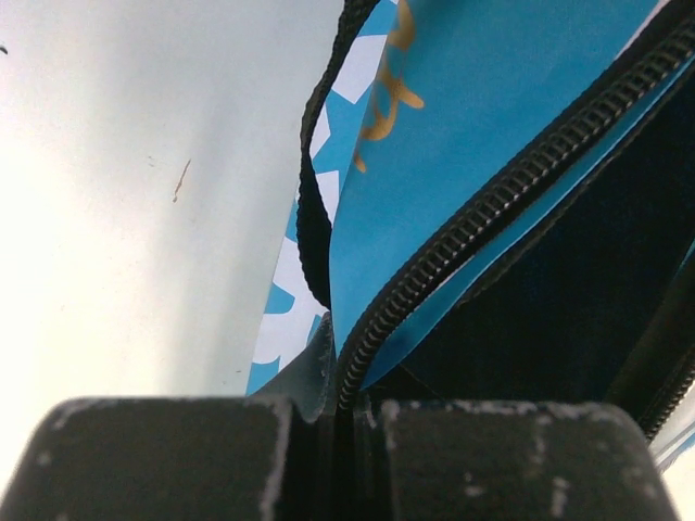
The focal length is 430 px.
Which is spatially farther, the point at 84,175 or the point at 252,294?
the point at 252,294

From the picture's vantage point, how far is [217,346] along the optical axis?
0.263m

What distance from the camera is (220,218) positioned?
241 mm

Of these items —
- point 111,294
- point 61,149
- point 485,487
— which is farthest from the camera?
point 111,294

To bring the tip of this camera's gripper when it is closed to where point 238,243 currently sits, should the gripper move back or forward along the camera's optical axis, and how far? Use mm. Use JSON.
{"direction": "forward", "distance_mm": 98}

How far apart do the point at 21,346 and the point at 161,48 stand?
17.8 centimetres

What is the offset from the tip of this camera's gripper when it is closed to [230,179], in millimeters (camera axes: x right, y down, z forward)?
(-66, -65, 88)

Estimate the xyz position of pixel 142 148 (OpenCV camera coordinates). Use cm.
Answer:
(-10.9, -6.1, 22.1)

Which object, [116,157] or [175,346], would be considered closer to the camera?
[116,157]

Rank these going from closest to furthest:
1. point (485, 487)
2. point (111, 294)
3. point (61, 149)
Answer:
point (485, 487)
point (61, 149)
point (111, 294)

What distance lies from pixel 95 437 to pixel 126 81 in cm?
22.5

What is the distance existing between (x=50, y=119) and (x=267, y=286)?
13.9 cm

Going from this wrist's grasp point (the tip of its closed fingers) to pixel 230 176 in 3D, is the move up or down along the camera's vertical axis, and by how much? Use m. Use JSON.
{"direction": "up", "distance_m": 0.067}

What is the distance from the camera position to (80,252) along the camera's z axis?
227 millimetres

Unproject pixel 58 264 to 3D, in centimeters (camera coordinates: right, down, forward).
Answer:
(-15.7, 0.0, 22.5)

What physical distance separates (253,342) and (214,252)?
0.063m

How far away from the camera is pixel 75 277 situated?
0.230m

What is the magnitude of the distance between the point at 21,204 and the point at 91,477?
0.238m

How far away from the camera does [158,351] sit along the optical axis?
25.5 centimetres

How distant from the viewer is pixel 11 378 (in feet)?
0.773

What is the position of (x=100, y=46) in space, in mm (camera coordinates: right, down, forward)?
(-121, -105, 203)

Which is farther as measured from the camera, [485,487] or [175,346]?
[175,346]

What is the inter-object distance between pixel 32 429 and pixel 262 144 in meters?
0.216

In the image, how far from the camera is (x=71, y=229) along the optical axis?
22.2 cm

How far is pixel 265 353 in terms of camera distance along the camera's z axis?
27.2cm

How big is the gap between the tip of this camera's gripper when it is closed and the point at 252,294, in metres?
0.124

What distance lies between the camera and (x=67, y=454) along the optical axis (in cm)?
3.2
